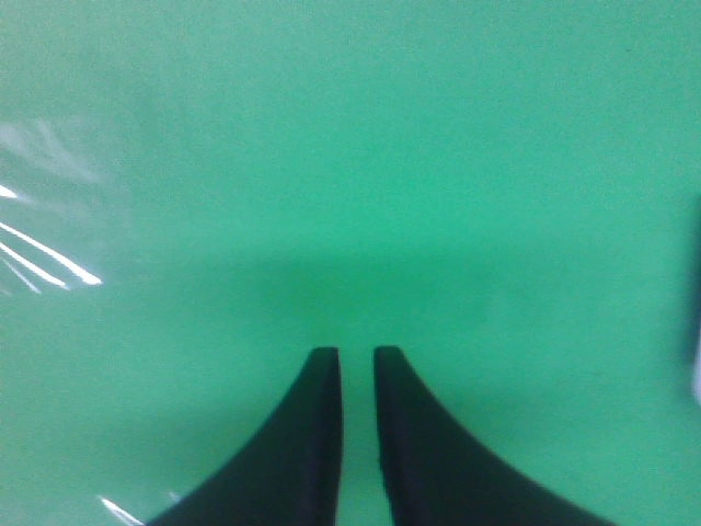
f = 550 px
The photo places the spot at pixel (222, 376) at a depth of 20cm.
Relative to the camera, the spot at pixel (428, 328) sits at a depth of 21cm.
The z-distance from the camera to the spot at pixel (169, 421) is 20cm.
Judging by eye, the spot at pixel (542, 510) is 6cm from the camera.
